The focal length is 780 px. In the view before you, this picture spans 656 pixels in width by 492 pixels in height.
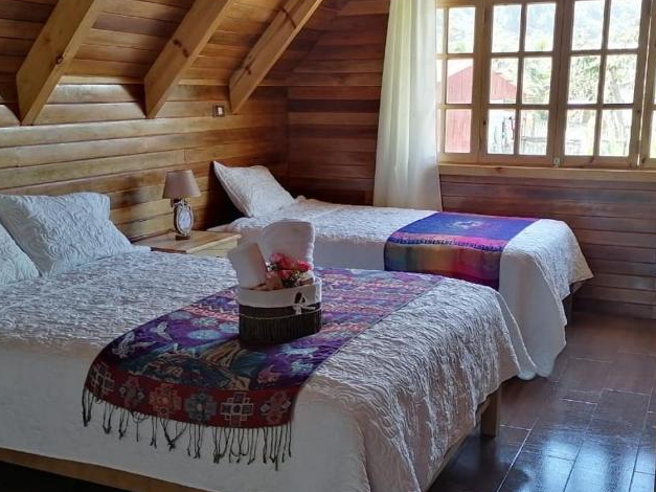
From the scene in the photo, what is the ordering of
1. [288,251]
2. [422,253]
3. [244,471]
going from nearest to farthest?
[244,471], [288,251], [422,253]

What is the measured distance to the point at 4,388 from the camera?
2392 millimetres

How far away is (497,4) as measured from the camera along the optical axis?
4963 mm

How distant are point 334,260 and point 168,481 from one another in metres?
2.20

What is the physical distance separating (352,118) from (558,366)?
2.39m

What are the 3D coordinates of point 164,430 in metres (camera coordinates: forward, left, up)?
(2.16, 0.45, -0.51)

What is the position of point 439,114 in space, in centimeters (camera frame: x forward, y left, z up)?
(526, -75, 87)

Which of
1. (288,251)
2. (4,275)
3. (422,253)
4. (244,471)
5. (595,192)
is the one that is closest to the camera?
(244,471)

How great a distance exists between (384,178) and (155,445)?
331cm

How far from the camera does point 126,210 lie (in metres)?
4.16

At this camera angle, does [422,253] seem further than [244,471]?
Yes

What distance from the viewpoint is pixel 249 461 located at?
205 cm

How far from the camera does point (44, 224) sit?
3350 mm

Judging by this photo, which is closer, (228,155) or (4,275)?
(4,275)

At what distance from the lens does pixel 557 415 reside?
10.7ft

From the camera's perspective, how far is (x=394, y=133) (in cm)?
514

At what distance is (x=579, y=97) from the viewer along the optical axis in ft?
15.8

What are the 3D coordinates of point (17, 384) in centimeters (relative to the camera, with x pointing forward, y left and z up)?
(237, 94, -42)

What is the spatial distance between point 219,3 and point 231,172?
1.21 meters

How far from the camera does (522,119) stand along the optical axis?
5.00 m

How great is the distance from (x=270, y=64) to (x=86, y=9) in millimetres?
1735

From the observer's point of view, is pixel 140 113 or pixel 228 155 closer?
pixel 140 113

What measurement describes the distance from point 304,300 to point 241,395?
43cm
